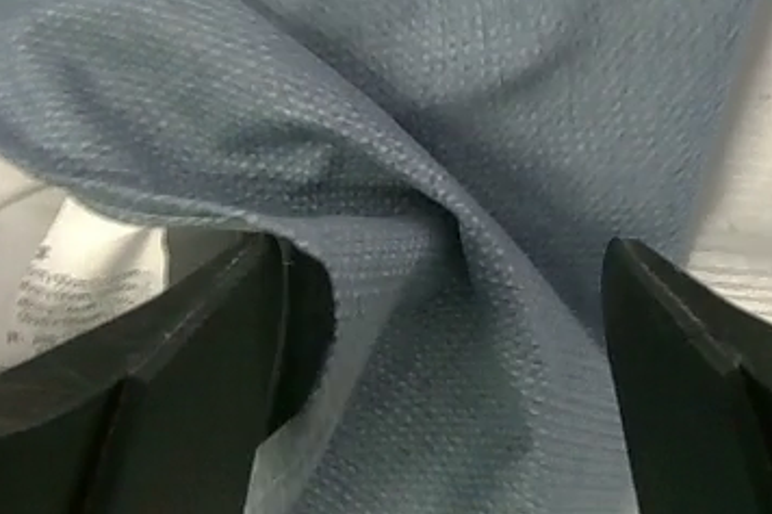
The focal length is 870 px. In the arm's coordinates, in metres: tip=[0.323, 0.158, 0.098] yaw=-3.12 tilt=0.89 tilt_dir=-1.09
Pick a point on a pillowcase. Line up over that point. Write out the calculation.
Pillowcase: at (469, 94)
Where the gripper would land: (426, 248)
Gap right in the picture ≈ -0.005 m, ignoring height (the point only appears right of the landing spot because of the viewpoint)
Gap up in the picture ≈ 0.025 m
Picture right, in the arm's axes = (cos(yaw), sin(yaw)) = (cos(-3.12), sin(-3.12)) = (-1.000, -0.022)
Picture up, in the arm's axes = (-sin(yaw), cos(yaw)) = (0.022, -1.000)
Move = gap right × picture right + gap up × picture up = -0.005 × (-1.000, -0.022) + 0.025 × (0.022, -1.000) = (0.006, -0.025) m
Target = tip + move = (0.323, 0.158) + (0.006, -0.025) = (0.329, 0.133) m
Distance to move = √(0.006² + (-0.025)²) = 0.026 m
Lined up before moving (within 0.02 m)? 0.026 ≥ 0.02, so no
